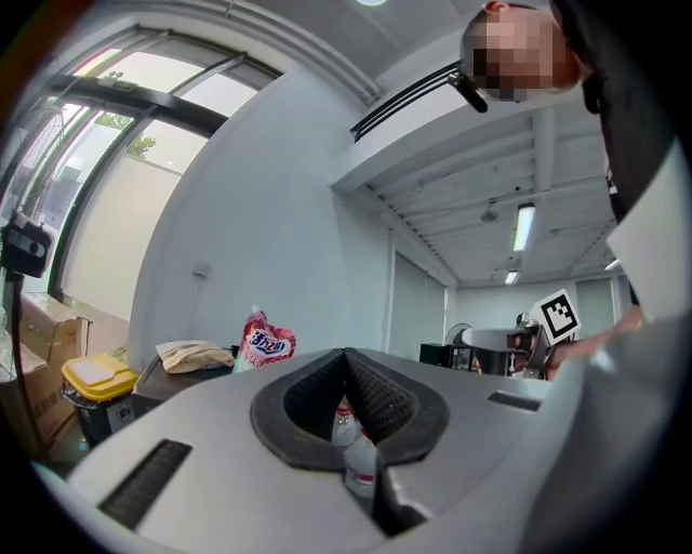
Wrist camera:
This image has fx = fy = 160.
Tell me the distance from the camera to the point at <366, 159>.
125 centimetres
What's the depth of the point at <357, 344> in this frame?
169 centimetres
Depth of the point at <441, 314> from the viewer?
431 centimetres
